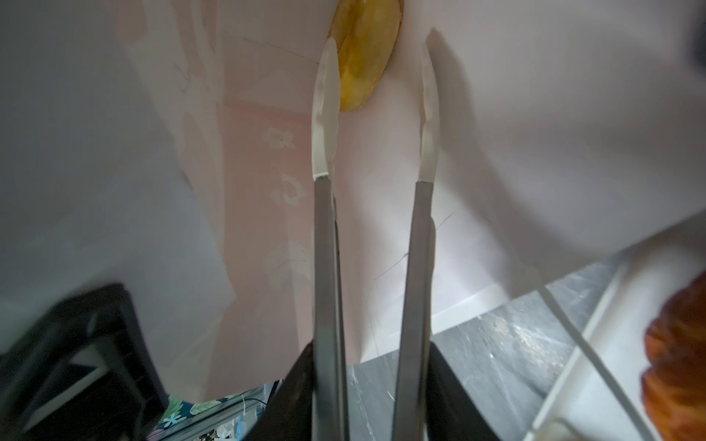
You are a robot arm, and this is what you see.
- Of point column 367, row 83 and point column 422, row 192, is the latter farther from the camera?
- no
- What's the camera depth reading for point column 479, row 422 (metres)? A rough figure will do.
- approx. 0.06m
- How far into the scene is point column 626, row 319, counting from the camera (metres)? A rough figure will do.
- approx. 0.11m
- Can you tell me whether point column 583, row 302 or point column 466, row 328 is closer to the camera?
- point column 583, row 302
- At what distance from the camera does point column 616, row 387 appear (metres)? A rough figure will do.
- approx. 0.11m
